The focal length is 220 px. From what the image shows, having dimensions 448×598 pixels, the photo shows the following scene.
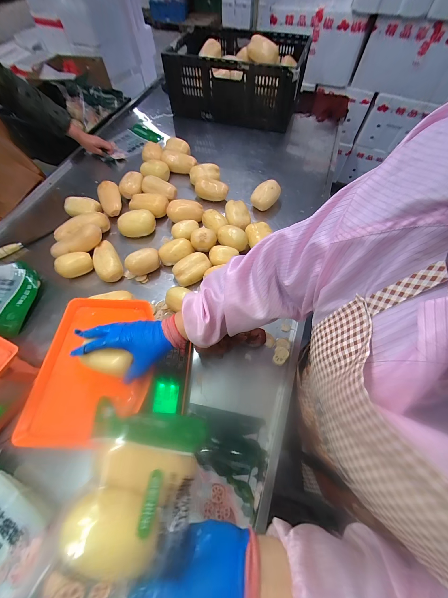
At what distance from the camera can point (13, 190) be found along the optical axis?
738mm

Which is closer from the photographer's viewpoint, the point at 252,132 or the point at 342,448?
the point at 342,448

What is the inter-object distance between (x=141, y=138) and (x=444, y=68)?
1421 mm

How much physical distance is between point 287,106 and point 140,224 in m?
0.816

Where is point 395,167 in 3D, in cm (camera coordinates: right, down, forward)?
(15.9, -12.2, 20.4)

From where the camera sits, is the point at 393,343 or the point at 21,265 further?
the point at 21,265

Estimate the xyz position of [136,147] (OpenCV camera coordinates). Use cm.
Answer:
(-37.6, -65.3, 95.0)

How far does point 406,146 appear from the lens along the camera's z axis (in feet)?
0.658

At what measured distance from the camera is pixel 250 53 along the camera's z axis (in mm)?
901

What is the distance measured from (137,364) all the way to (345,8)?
5.580 feet

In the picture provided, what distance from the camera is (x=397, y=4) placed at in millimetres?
934

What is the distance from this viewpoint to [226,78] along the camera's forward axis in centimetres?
87.1

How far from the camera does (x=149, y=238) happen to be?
29.72 inches

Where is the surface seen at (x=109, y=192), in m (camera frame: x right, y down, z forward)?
(-0.395, -0.369, 0.761)

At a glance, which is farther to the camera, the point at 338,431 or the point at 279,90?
the point at 279,90

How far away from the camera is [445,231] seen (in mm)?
177

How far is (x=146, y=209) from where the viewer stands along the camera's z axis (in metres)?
0.723

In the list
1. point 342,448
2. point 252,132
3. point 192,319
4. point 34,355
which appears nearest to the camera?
point 342,448

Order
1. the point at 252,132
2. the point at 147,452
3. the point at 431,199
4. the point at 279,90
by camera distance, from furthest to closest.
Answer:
1. the point at 252,132
2. the point at 279,90
3. the point at 147,452
4. the point at 431,199

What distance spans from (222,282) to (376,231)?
0.807 feet

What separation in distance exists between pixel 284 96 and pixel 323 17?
54.9 cm

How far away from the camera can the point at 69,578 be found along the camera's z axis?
20.2 cm

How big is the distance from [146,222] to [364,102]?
1.410 m
